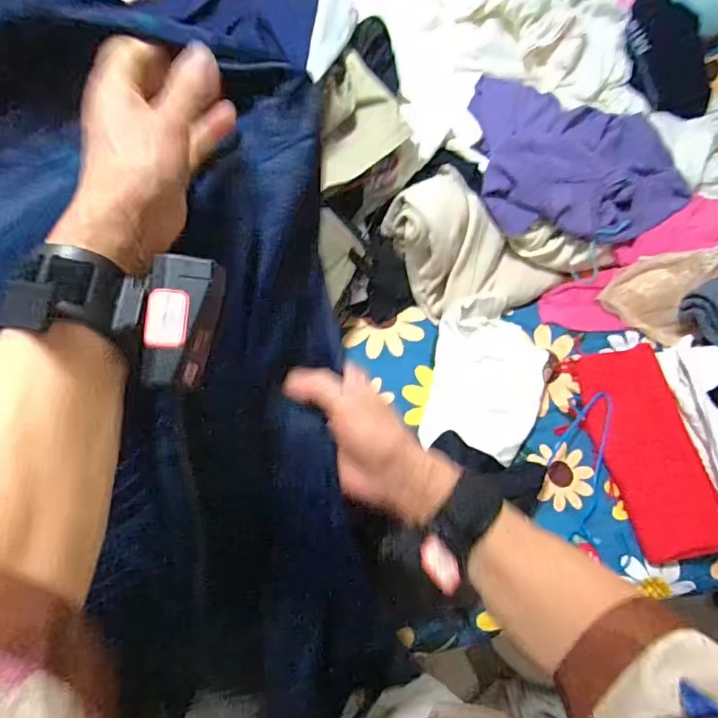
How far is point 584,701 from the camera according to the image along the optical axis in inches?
12.85

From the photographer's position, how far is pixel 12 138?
365 mm

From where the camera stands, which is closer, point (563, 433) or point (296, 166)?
point (296, 166)

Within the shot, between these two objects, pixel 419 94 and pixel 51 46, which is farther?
pixel 419 94

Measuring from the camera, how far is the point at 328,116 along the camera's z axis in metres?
0.809

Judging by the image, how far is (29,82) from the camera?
361mm

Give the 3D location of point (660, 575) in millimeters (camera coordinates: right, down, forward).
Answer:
(461, 331, 799)

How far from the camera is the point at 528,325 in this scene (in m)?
0.956

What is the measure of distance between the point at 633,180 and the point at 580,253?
0.532 ft

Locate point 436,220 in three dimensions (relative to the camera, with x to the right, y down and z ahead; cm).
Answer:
(12.5, -22.5, 86.4)

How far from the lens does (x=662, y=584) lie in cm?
79.7

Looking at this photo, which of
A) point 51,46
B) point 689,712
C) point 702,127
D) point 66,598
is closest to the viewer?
point 66,598

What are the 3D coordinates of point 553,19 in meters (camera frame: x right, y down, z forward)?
(0.371, -0.644, 1.009)

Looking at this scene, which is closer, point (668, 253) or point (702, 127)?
point (668, 253)

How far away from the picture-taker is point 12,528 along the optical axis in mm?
206

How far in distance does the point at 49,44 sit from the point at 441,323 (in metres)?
0.683

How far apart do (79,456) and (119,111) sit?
0.601 ft

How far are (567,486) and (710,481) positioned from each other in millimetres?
214

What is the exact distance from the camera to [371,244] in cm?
92.8

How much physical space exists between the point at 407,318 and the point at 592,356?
331mm

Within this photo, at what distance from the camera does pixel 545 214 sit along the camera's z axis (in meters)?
0.900

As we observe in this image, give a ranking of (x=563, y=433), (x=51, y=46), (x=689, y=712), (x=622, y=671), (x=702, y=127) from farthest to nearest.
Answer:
(x=702, y=127)
(x=563, y=433)
(x=51, y=46)
(x=622, y=671)
(x=689, y=712)

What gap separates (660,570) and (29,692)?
0.869 meters
